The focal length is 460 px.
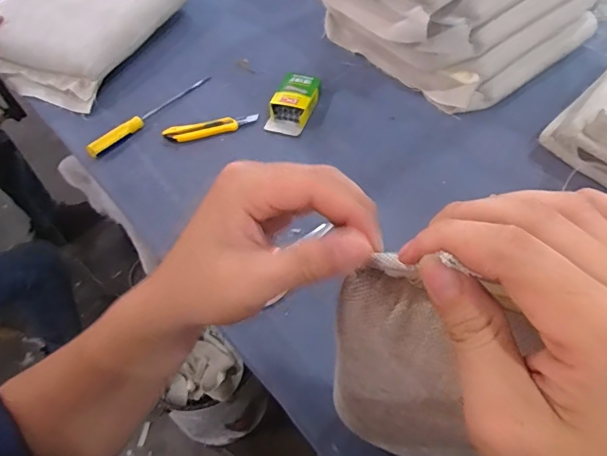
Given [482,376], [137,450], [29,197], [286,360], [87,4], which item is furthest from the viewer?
[29,197]

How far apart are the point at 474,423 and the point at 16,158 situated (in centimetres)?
154.3

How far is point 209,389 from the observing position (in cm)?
105.3

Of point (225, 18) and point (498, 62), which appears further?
point (225, 18)

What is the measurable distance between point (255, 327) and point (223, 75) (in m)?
0.621

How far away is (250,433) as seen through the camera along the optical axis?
1356mm

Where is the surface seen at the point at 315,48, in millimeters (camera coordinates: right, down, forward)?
(28, -432, 1116)

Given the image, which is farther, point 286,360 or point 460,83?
point 460,83

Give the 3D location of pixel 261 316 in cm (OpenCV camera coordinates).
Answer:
(-6.0, 12.7, 66.4)

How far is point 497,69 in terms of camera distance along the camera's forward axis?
0.894m

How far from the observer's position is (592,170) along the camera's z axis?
0.815 meters

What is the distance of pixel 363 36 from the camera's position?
42.75 inches

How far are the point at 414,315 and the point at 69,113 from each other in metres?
0.956

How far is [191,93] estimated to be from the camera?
100.5cm

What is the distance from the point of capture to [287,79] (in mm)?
970

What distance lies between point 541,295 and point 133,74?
1.016 meters

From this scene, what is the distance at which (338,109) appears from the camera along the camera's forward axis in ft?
3.169

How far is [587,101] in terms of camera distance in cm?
79.6

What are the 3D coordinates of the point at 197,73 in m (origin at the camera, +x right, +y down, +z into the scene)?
(-0.237, -0.345, 1.032)

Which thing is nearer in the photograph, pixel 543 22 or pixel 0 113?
pixel 543 22

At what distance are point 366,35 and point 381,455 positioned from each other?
35.42 inches

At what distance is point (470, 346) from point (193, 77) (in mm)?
975

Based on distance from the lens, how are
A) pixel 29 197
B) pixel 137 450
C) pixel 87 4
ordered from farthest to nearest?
pixel 29 197
pixel 137 450
pixel 87 4
